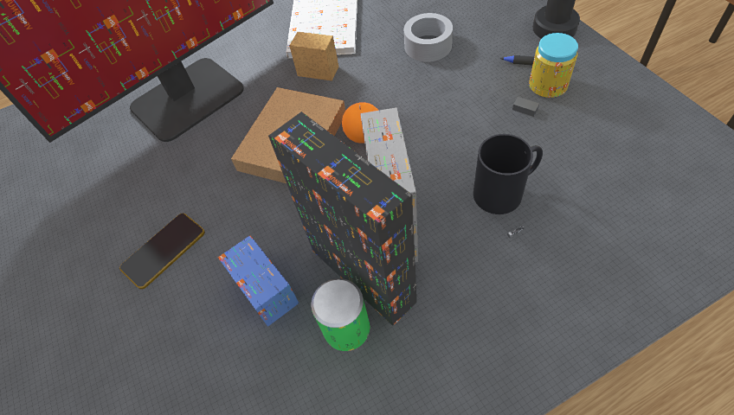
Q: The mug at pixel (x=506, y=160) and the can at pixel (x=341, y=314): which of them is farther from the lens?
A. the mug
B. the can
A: A
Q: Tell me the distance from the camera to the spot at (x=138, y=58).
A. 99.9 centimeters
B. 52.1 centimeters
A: A
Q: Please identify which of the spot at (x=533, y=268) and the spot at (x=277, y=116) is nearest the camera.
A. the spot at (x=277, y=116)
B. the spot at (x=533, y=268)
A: B
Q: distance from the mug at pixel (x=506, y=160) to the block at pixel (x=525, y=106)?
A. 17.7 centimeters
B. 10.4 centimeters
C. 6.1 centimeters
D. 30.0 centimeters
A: A
